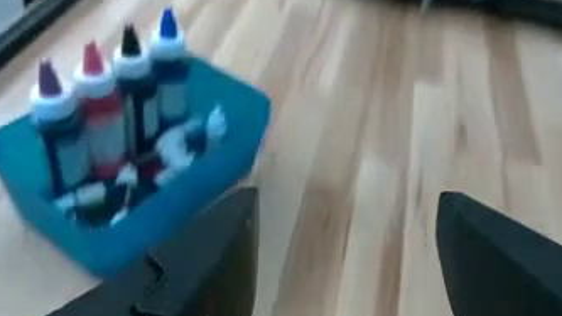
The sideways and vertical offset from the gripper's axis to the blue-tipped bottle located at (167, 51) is 12.7 cm to the left and 4.1 cm down.
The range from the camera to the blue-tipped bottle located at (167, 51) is 44.5 cm.
